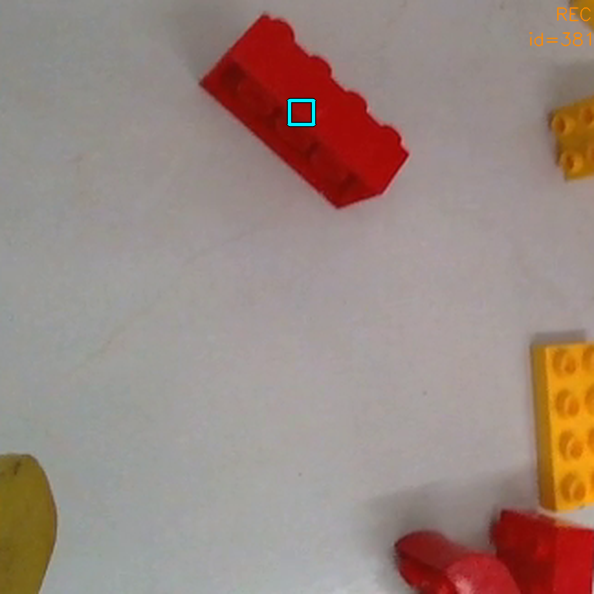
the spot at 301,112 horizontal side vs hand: left
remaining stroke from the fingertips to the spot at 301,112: 0.14 m
